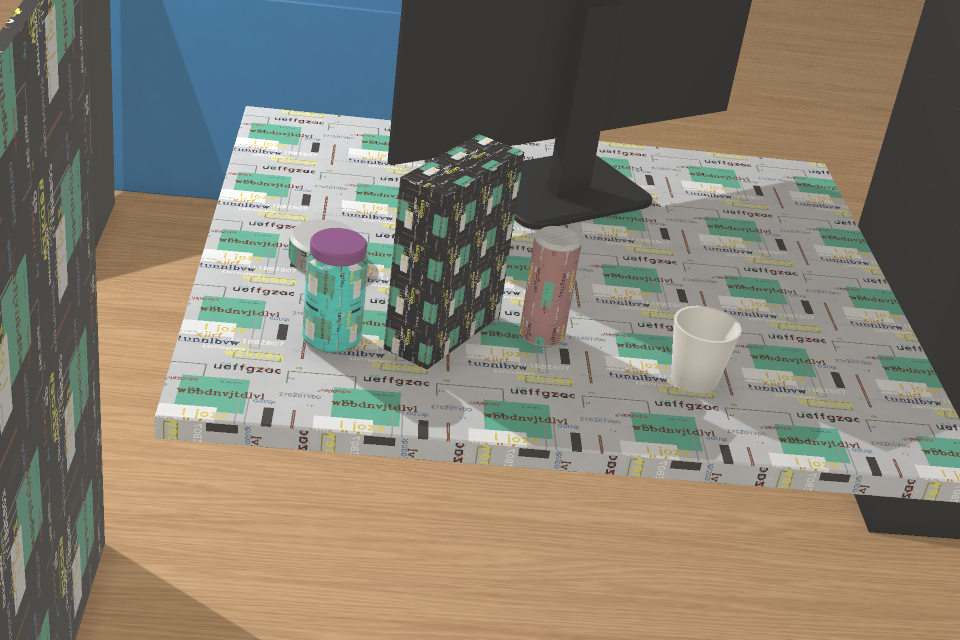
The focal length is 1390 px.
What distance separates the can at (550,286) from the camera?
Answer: 1.55 metres
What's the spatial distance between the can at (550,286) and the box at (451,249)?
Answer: 0.14 metres
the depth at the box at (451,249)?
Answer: 1.46 metres
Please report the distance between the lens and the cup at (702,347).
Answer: 1.51 metres
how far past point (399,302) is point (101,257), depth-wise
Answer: 1.83 metres
